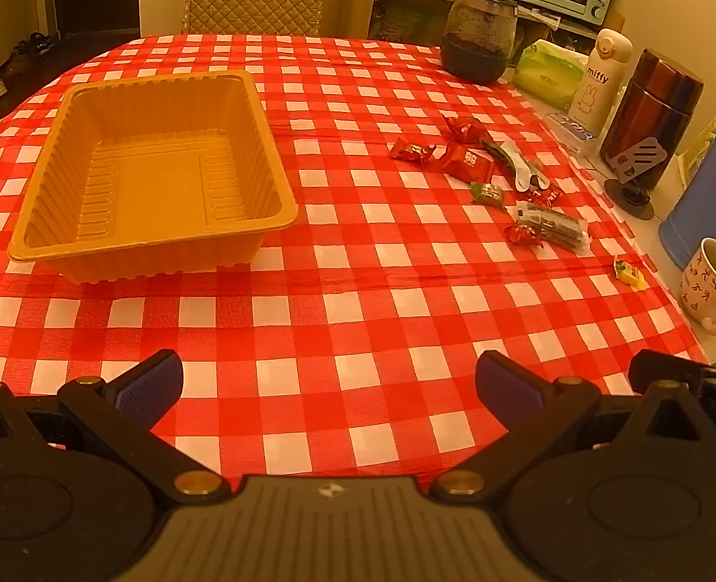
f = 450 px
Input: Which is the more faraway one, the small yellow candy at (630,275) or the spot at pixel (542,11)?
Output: the spot at pixel (542,11)
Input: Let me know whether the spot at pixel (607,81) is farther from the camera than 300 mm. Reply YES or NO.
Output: YES
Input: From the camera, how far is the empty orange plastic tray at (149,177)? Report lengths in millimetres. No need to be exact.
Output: ~404 mm
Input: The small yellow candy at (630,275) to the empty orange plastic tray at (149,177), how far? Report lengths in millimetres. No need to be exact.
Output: ~510 mm
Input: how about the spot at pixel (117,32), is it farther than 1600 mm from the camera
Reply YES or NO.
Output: YES
